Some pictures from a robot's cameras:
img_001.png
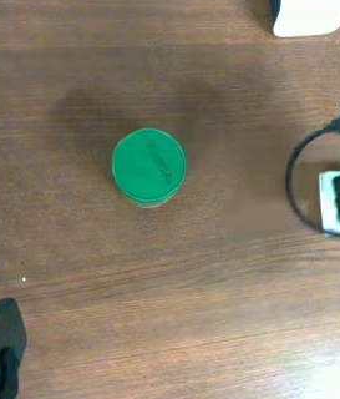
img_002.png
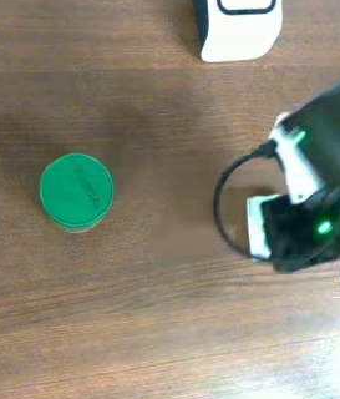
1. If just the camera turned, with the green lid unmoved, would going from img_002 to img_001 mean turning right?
no
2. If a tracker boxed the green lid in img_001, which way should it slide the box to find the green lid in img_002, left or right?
left
